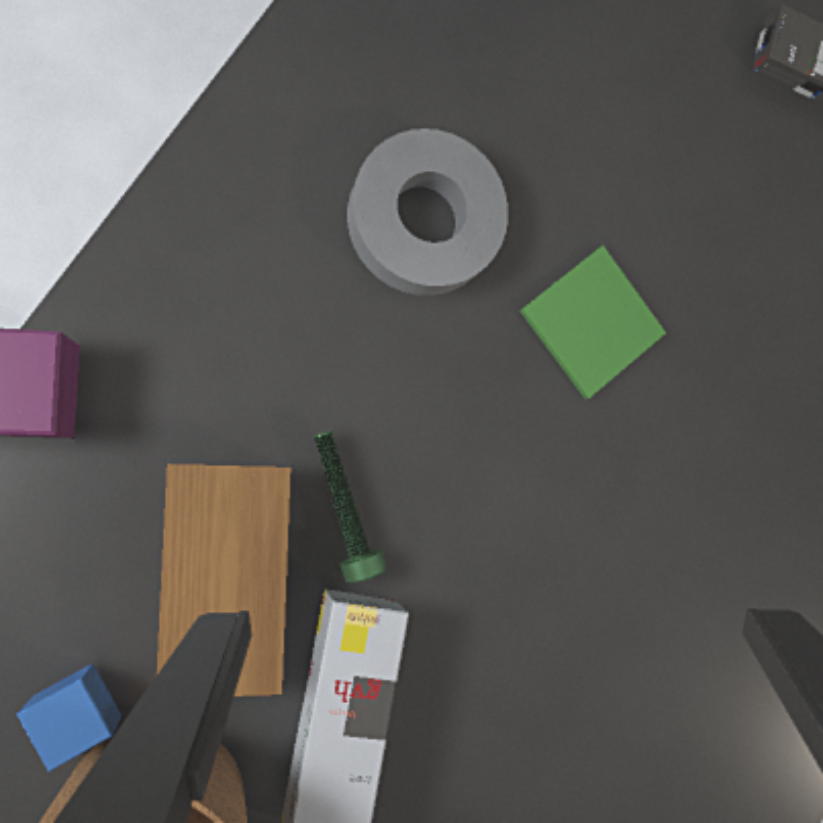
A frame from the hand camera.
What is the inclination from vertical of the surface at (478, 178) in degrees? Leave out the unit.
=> 90
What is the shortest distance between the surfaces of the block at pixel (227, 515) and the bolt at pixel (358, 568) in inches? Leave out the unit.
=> 0.5
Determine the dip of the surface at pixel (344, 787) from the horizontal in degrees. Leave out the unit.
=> 0
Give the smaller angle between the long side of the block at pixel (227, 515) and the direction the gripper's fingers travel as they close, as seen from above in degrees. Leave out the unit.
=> 88
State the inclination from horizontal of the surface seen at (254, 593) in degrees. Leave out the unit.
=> 0
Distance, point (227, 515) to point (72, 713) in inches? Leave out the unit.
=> 3.6
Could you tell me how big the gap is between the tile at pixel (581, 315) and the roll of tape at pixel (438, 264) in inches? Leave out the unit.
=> 1.1
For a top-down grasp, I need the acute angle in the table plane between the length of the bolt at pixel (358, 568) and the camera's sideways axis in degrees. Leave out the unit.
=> 72
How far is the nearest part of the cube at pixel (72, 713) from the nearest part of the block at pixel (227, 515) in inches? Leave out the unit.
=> 0.8
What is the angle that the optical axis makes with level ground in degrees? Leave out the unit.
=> 77
